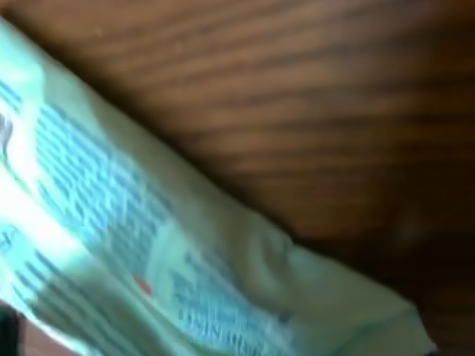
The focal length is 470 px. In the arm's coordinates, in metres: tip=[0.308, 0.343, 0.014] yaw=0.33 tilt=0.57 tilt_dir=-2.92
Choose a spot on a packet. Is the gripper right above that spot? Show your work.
Packet: pixel (157, 250)
Where the gripper would land: (200, 328)
Gap right in the image ≈ -0.012 m
Gap up in the image ≈ 0.014 m
Image right, in the arm's axes = (cos(yaw), sin(yaw)) = (cos(0.33), sin(0.33)) = (0.946, 0.324)
Image up, in the arm's axes = (-sin(yaw), cos(yaw)) = (-0.324, 0.946)
Move = gap right × image right + gap up × image up = -0.012 × (0.946, 0.324) + 0.014 × (-0.324, 0.946) = (-0.016, 0.009) m
Goal = tip + move = (0.308, 0.343) + (-0.016, 0.009) = (0.292, 0.352) m
Distance to move = √((-0.016)² + 0.009²) = 0.018 m
Lined up (within 0.02 m)? 0.018 < 0.02, so yes
